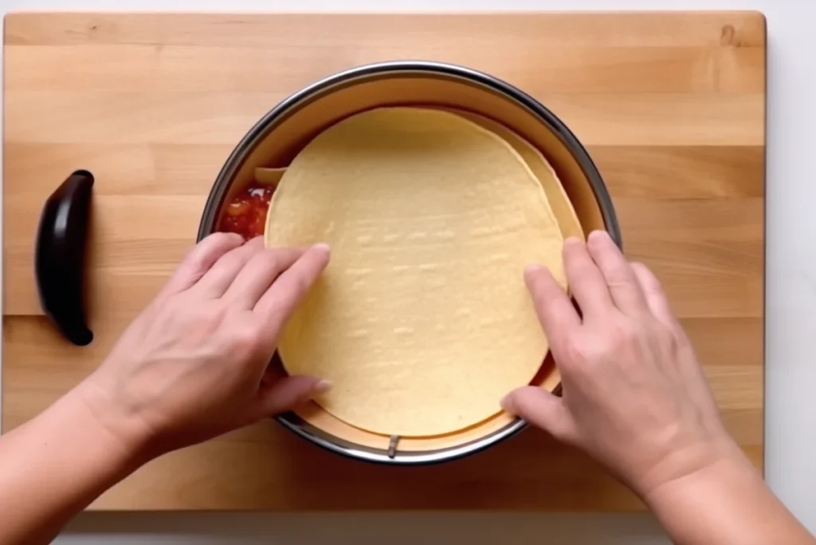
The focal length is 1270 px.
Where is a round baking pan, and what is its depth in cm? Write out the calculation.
Pixel: (427, 94)
Endpoints: (410, 61), (410, 464)
Size in pixels = 464 - 61 = 403 px
Physical size ~ 24.6 cm
Depth = focal length * physical size / size in pixels = 1270 * 24.6 / 403 = 77.5 cm
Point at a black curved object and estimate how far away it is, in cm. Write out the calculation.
Pixel: (65, 257)
Endpoints: (65, 337), (72, 173)
Size in pixels = sqrt((72 - 65)**2 + (337 - 173)**2) = 164 px
Physical size ~ 10.5 cm
Depth = focal length * physical size / size in pixels = 1270 * 10.5 / 164 = 81.3 cm
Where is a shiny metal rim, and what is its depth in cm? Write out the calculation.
Pixel: (377, 73)
Endpoints: (383, 463), (416, 61)
Size in pixels = sqrt((416 - 383)**2 + (463 - 61)**2) = 403 px
Physical size ~ 23.9 cm
Depth = focal length * physical size / size in pixels = 1270 * 23.9 / 403 = 75.3 cm
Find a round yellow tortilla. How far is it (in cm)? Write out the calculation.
Pixel: (415, 270)
Endpoints: (401, 108), (430, 434)
Size in pixels = sqrt((430 - 401)**2 + (434 - 108)**2) = 327 px
Physical size ~ 21.0 cm
Depth = focal length * physical size / size in pixels = 1270 * 21.0 / 327 = 81.6 cm
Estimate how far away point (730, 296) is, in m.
0.847
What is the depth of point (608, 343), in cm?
71.9
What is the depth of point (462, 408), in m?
0.815
